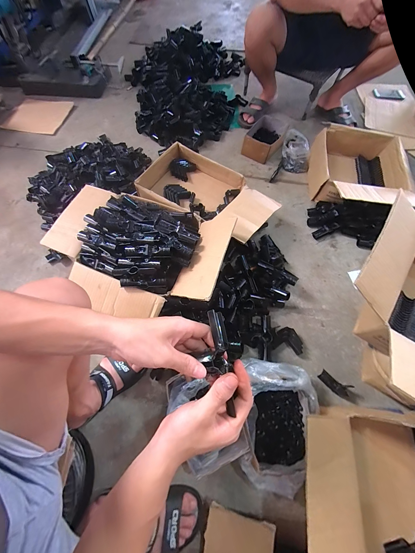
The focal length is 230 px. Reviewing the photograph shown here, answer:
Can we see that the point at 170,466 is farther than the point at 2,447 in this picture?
No

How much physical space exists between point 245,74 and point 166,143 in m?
0.638

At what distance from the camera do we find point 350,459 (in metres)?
0.543

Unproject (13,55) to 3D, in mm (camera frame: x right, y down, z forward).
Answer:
(-1027, -1168, 1024)

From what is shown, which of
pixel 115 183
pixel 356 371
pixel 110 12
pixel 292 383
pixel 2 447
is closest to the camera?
pixel 2 447

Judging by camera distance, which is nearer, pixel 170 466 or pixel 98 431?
pixel 170 466

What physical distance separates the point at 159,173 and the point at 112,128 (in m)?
0.479

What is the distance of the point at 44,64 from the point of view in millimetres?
1027

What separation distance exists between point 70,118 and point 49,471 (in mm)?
1354

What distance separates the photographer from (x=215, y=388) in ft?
0.985

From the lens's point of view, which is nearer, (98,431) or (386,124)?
(98,431)

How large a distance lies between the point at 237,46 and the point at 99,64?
3.382 feet

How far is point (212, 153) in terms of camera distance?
1.066m

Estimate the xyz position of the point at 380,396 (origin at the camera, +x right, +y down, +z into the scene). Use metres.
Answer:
(0.479, 0.326, 0.730)

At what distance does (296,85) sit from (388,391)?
1482 millimetres

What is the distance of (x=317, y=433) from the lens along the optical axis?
515mm

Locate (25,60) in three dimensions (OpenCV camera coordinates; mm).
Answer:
(-937, -1109, 1002)

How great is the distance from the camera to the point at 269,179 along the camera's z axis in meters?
1.006

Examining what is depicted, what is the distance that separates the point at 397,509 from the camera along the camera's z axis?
0.606 metres

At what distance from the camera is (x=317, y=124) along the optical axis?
115.0 centimetres

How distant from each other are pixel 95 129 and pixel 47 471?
129.5 centimetres

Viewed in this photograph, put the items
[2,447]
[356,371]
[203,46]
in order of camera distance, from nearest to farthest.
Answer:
[2,447] < [356,371] < [203,46]

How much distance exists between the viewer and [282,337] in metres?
0.741
